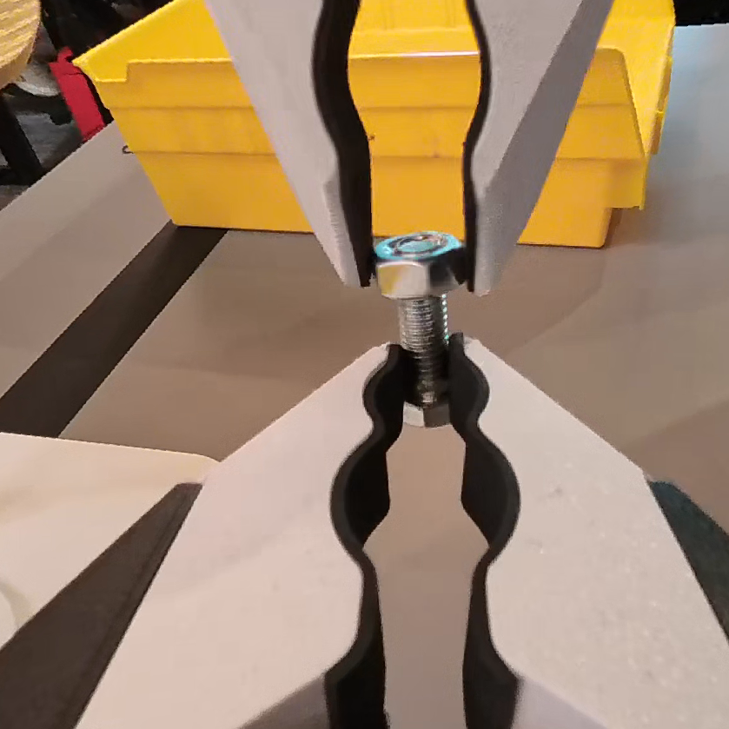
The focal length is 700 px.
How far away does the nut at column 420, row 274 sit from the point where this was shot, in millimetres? About 129 millimetres.
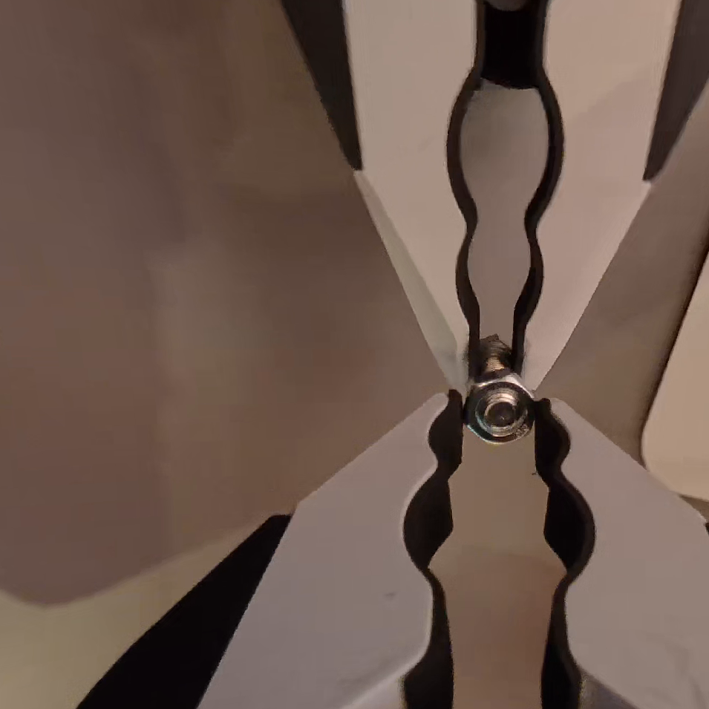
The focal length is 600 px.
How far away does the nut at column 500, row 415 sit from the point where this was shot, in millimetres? About 138 millimetres.
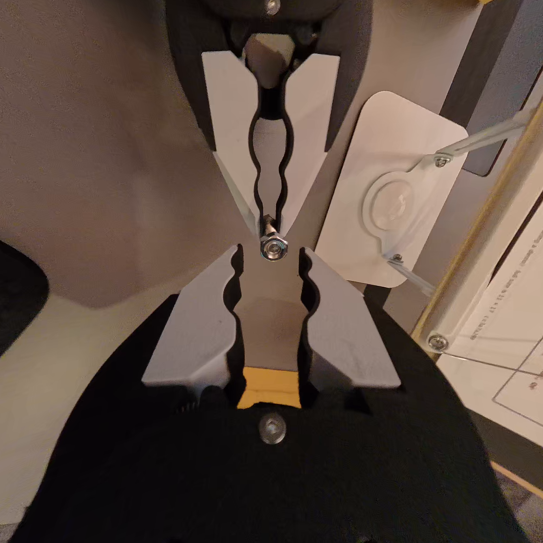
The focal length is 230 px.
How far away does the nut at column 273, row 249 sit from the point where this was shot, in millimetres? About 143 millimetres.
